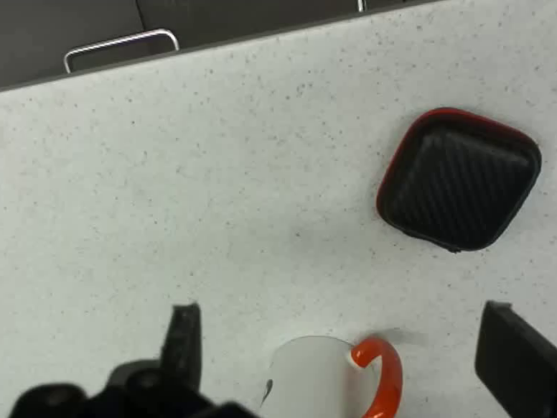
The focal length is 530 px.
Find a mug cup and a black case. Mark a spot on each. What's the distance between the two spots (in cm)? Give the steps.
Mug cup: at (313, 381), depth ≈ 35.6 cm
Black case: at (460, 184), depth ≈ 28.2 cm
Difference in the image plane ≈ 14.0 cm
Depth difference = 35.6 - 28.2 = 7.4 cm
Total distance = √(difference in the image plane² + depth difference²) = √(14.0² + 7.4²) = 15.8 cm
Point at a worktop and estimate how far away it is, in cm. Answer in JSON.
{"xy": [97, 237], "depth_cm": 39.8}
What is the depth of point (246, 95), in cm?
31.5
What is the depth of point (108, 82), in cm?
33.1
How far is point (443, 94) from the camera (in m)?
0.290
